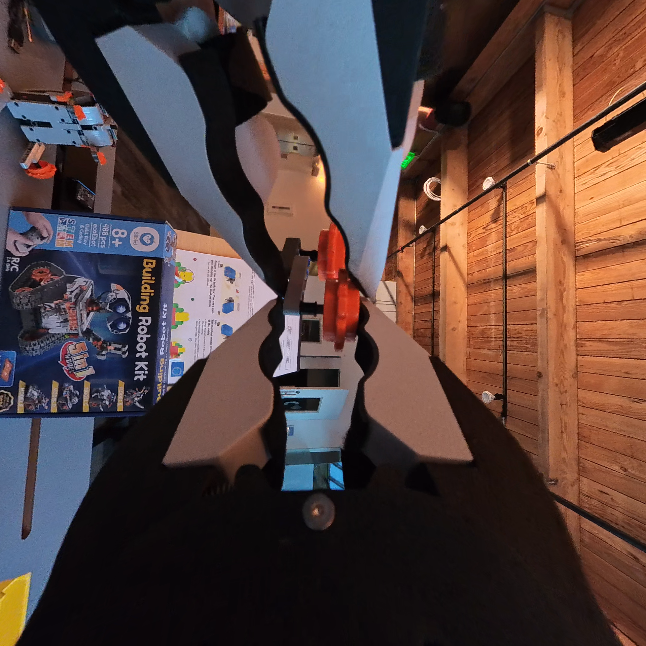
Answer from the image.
<question>Is the spot at pixel 553,467 more than 5 m from where the picture was taken? Yes or no?</question>
<answer>no</answer>
<question>Is the spot at pixel 446,171 more than 5 m from where the picture was taken? Yes or no?</question>
<answer>no</answer>
<question>Is the spot at pixel 424,521 more than 0.023 m from where the picture was taken? Yes or no?</question>
<answer>yes</answer>
<question>Is the spot at pixel 453,352 more than 4 m from where the picture was taken? Yes or no?</question>
<answer>no</answer>
<question>Is the spot at pixel 42,555 more than 1 m from where the picture was taken? Yes or no?</question>
<answer>no</answer>
<question>Is the spot at pixel 520,423 more than 1.2 m from where the picture was taken? Yes or no?</question>
<answer>yes</answer>
<question>distance camera the spot at pixel 450,182
Roughly is fine. Tell me briefly.</question>
<answer>It's roughly 3.4 m from the lens.</answer>
